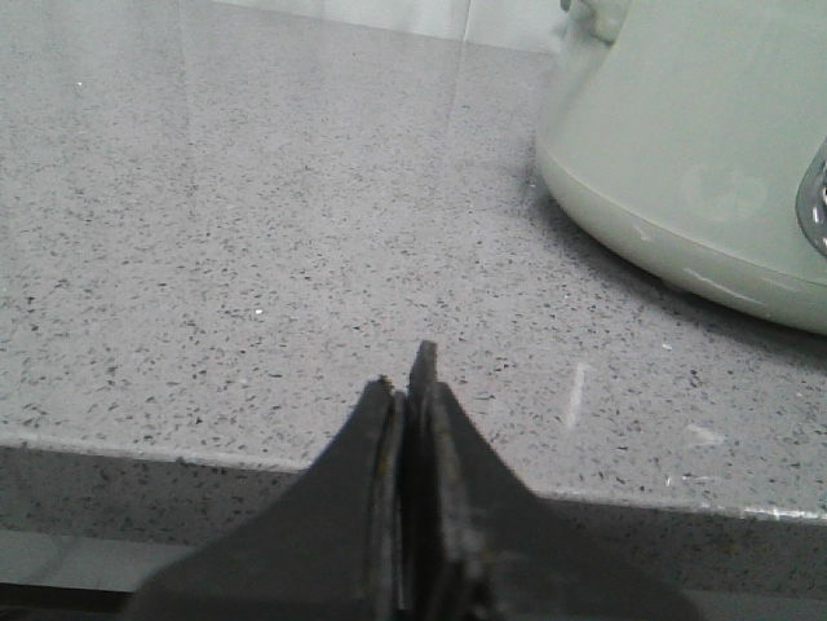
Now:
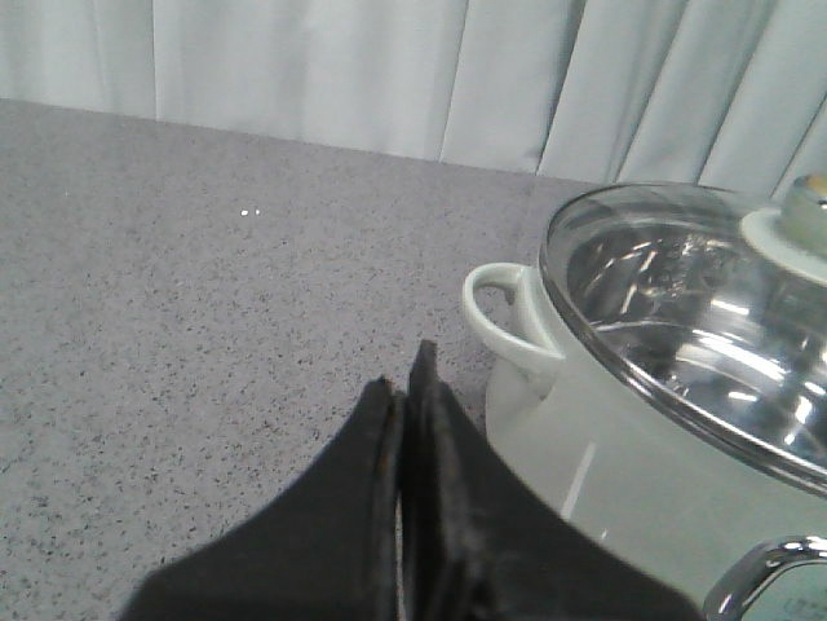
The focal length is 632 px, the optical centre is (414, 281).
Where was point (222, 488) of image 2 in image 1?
[266, 199]
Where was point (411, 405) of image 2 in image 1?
on the gripper
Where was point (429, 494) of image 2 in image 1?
on the gripper
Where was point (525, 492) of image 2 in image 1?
on the gripper
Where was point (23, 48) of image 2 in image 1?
out of view
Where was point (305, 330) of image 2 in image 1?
[339, 121]
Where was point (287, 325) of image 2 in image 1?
[321, 117]
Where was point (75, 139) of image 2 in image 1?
[98, 2]
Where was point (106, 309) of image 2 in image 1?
[136, 93]
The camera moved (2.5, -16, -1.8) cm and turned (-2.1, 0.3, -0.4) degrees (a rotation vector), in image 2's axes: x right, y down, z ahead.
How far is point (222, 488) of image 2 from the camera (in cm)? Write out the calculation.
Same point in image 1: (266, 199)
Lens distortion: small
Without the rotation = (266, 199) rotated by (2.1, -0.3, 0.4) degrees = (262, 174)
Disparity in y = 174 - 488 = -314 px
Pixels from centre = 174 - 281 = -107 px
Depth = (focal length * move down - pixels from centre * move ahead) / disparity = (632 * (-16) - (-107) * (-1.8)) / (-314) = (-10112 - 192.6) / (-314) = -10304.6 / (-314) = 32.8 cm
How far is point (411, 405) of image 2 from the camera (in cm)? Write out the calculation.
Same point in image 1: it moves with the camera, so can't triangulate
Depth: about 11.5 cm
